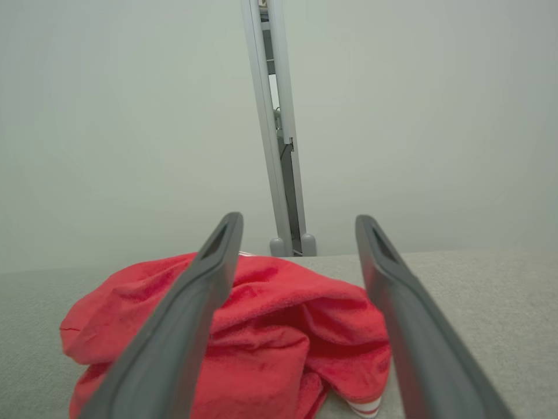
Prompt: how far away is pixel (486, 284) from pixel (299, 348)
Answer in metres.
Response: 0.258 m

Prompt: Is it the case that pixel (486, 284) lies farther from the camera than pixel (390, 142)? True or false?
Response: false

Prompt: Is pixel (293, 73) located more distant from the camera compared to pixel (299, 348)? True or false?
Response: true

